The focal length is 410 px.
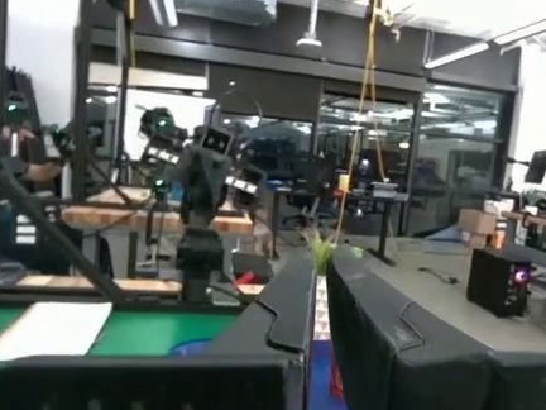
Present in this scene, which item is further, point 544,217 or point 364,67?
point 364,67

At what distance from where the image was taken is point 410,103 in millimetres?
5123

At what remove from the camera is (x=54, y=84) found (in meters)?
3.80

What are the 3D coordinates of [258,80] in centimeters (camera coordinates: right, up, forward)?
(-16.4, 144.0, 474.2)

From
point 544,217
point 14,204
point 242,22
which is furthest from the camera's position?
point 242,22

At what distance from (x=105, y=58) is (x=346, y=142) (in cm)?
297.3

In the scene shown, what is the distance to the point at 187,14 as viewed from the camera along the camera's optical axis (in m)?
4.54

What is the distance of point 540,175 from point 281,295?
440.0 centimetres

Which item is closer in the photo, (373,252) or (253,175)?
(253,175)

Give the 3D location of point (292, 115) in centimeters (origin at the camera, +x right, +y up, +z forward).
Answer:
(23.7, 105.9, 486.3)

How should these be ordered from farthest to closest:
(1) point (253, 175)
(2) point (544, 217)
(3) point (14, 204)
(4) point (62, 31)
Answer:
(4) point (62, 31)
(2) point (544, 217)
(3) point (14, 204)
(1) point (253, 175)

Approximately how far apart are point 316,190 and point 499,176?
9.454 feet

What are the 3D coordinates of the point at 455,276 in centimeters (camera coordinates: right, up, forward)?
(189.4, -74.0, 416.6)

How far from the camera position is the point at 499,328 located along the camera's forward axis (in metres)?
2.95

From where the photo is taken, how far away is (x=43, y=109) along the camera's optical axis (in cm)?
379.4

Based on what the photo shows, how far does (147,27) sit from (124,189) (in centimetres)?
287.2

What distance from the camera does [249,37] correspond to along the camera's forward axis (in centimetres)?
467.0

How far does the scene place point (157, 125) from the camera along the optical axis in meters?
0.63

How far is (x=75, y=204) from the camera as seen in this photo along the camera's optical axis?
182.3 cm

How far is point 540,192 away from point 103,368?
13.723 ft

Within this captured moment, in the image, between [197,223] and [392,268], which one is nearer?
[197,223]

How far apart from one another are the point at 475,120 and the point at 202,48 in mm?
3642

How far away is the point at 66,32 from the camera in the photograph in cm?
379.6
